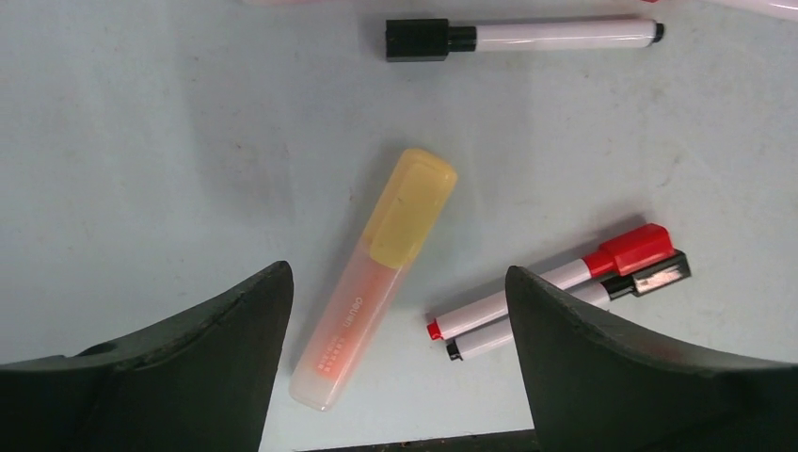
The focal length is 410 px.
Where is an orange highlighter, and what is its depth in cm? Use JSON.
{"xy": [422, 179], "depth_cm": 15.3}
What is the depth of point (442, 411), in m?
0.19
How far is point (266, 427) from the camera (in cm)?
19.1
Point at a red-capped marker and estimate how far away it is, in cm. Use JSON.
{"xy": [641, 247], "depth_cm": 16.2}
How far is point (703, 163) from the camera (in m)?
0.17
